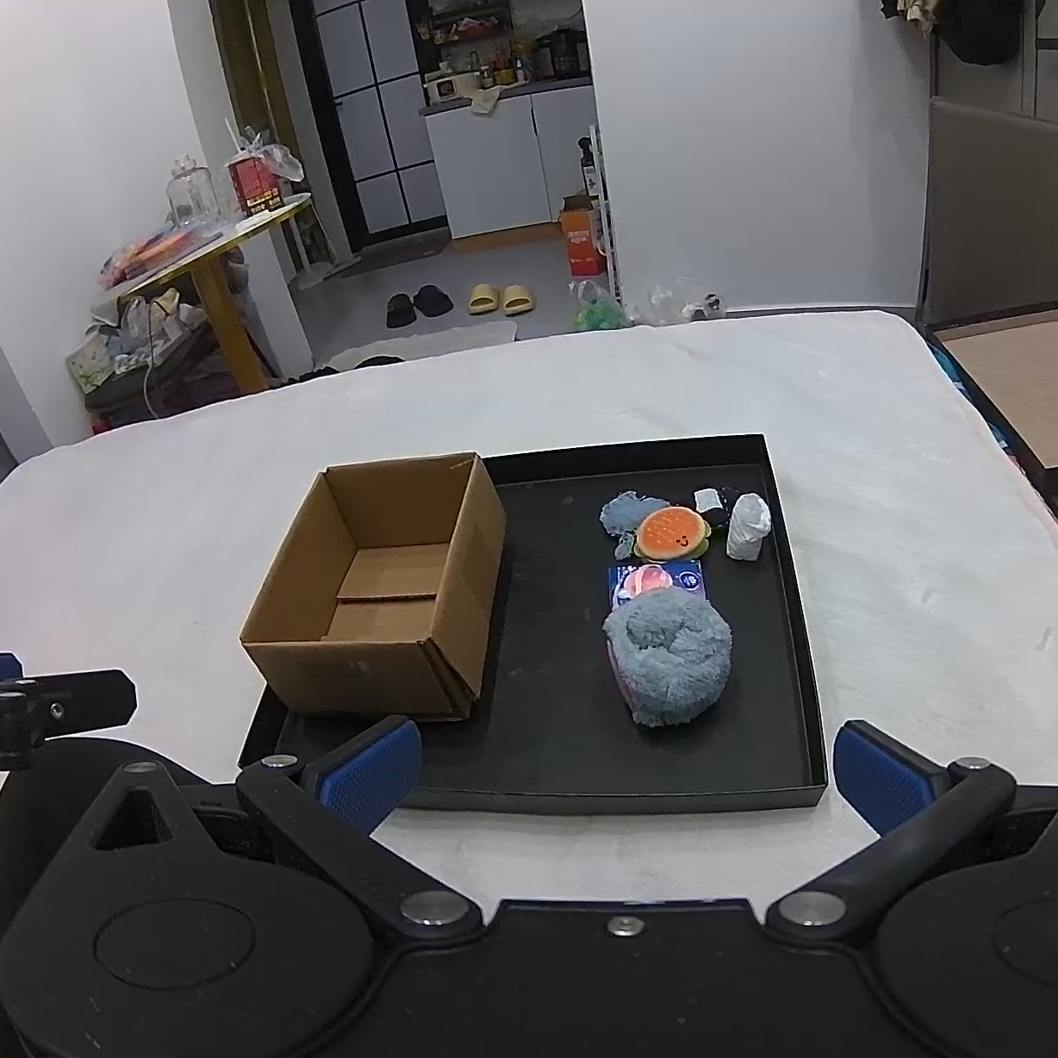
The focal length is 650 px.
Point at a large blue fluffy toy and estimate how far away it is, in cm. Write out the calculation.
Location: (671, 659)
Edge pixels: (652, 591), (694, 719)
Size in the image = sqrt((694 - 652)^2 + (719 - 591)^2) = 135 px
Real size: about 8.5 cm
Depth = focal length * real size / size in the image = 650 * 8.5 / 135 = 40.9 cm
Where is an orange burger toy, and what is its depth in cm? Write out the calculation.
Location: (675, 532)
Edge pixels: (635, 533), (709, 533)
Size in the image = 709 - 635 = 74 px
Real size: about 5.8 cm
Depth = focal length * real size / size in the image = 650 * 5.8 / 74 = 50.9 cm
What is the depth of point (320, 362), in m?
1.985
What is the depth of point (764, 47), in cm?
115.6
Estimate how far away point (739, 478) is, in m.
0.580
